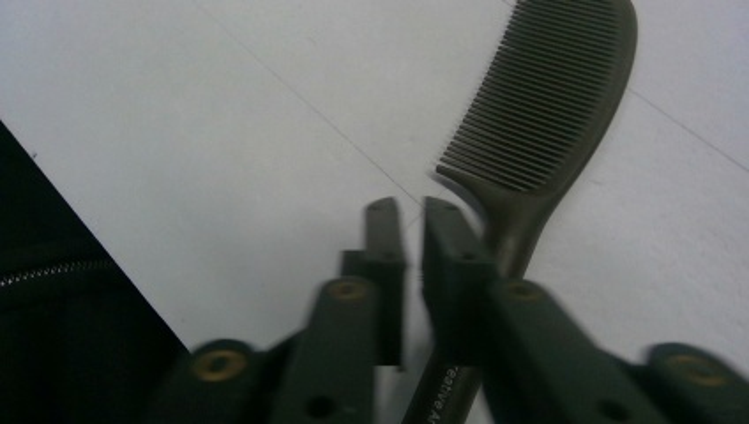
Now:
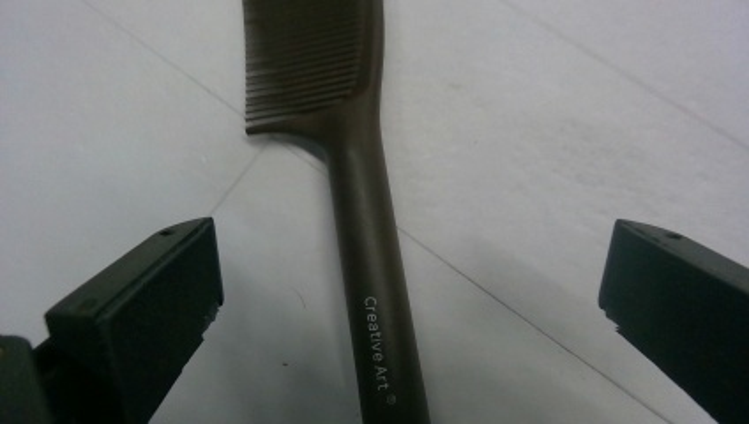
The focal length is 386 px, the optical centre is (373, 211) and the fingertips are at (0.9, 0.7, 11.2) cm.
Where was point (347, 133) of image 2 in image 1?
[513, 221]
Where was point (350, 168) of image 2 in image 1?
[502, 252]
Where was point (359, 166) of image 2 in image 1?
[509, 254]
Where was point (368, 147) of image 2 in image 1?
[523, 242]
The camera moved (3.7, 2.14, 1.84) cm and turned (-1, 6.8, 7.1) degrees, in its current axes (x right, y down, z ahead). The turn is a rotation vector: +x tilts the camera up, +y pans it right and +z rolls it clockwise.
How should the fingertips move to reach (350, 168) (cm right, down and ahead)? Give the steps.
Match in image 1: (502, 252)
Lens distortion: small
With the camera's turn undone = (502, 252) rotated by (1, -6.8, -7.1) degrees = (456, 231)
Parallax in x = 456 - 350 = 106 px
Pixels from centre = 456 - 373 = 83 px
Depth = (focal length * move right - pixels from centre * move ahead) / parallax = (386 * 3.7 - 83 * 1.84) / 106 = (1428.2 - 152.72) / 106 = 1275.48 / 106 = 12.0 cm
Right of the camera = (x - centre x) * depth / focal length = (350 - 373) * 12.0 / 386 = -0.7 cm
Down from the camera = (y - centre y) * depth / focal length = (168 - 211) * 12.0 / 386 = -1.3 cm
From the fingertips = (right, down, depth) - fingertips = (-0.7, -1.3, 12.0) - (0.9, 0.7, 11.2) = (-1.6, -2.0, 0.8) cm
Between the fingers? maybe
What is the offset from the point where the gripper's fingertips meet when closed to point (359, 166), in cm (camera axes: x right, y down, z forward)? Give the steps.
Match in image 1: (509, 254)
Lens distortion: small
With the camera's turn undone = (509, 254) rotated by (1, -6.8, -7.1) degrees = (463, 232)
Parallax in x = 463 - 359 = 104 px
Pixels from centre = 463 - 373 = 90 px
Depth = (focal length * move right - pixels from centre * move ahead) / parallax = (386 * 3.7 - 90 * 1.84) / 104 = (1428.2 - 165.6) / 104 = 1262.6 / 104 = 12.1 cm
Right of the camera = (x - centre x) * depth / focal length = (359 - 373) * 12.1 / 386 = -0.4 cm
Down from the camera = (y - centre y) * depth / focal length = (166 - 211) * 12.1 / 386 = -1.4 cm
From the fingertips = (right, down, depth) - fingertips = (-0.4, -1.4, 12.1) - (0.9, 0.7, 11.2) = (-1.3, -2.1, 0.9) cm
Between the fingers? maybe
